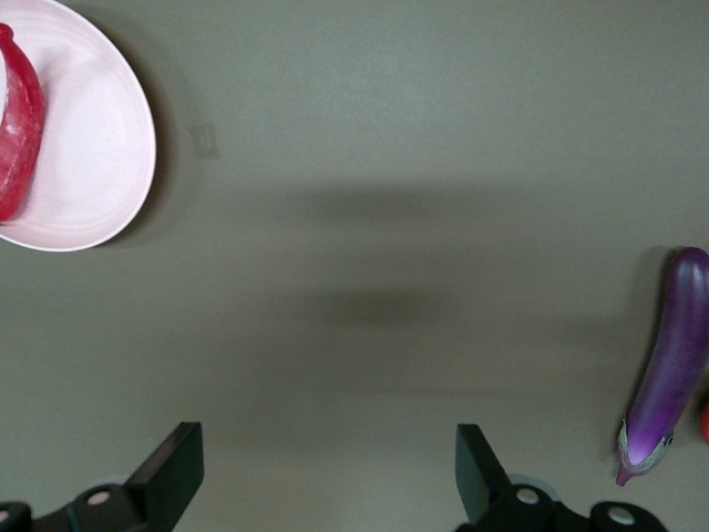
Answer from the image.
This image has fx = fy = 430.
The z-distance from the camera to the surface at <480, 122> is 35 cm.
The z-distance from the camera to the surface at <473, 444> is 13 cm.
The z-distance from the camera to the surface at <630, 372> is 41 cm.
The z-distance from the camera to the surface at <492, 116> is 35 cm.
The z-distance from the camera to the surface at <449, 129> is 35 cm.
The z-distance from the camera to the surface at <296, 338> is 41 cm.
